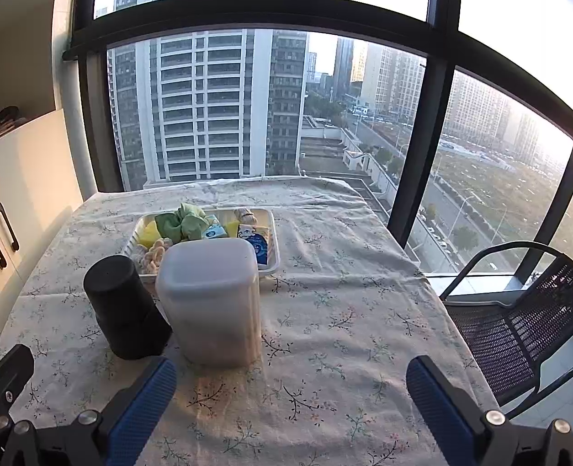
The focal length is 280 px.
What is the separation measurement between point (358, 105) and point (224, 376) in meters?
0.927

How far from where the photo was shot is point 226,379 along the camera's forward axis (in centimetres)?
29.0

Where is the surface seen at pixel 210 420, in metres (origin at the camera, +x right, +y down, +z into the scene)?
(-0.084, 0.197, 0.244)

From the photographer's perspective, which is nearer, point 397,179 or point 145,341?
point 145,341

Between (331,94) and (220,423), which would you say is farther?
(331,94)

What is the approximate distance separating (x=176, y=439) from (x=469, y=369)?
39.4 cm

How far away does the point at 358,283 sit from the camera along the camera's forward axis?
44.1 cm

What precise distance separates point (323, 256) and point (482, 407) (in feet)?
1.194

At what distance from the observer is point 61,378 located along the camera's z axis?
24.7 centimetres

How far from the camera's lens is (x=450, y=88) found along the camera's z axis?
2.389 feet

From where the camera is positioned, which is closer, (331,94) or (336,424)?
(336,424)

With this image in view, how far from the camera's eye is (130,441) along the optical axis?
0.058 meters

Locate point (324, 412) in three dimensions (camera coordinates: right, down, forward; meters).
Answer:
(0.042, 0.196, 0.262)

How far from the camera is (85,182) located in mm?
771

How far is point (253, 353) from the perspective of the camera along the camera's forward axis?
307 millimetres

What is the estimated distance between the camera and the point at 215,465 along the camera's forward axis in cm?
20.1

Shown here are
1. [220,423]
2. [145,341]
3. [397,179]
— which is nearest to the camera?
[220,423]

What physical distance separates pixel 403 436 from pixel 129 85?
3.718 feet

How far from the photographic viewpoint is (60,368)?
25.9 cm

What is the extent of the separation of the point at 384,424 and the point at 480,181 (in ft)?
3.832

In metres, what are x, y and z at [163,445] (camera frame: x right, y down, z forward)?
(-0.134, 0.216, 0.210)

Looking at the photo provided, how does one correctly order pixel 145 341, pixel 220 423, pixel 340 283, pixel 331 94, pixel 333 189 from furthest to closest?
pixel 331 94, pixel 333 189, pixel 340 283, pixel 145 341, pixel 220 423

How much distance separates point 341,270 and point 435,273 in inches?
44.99
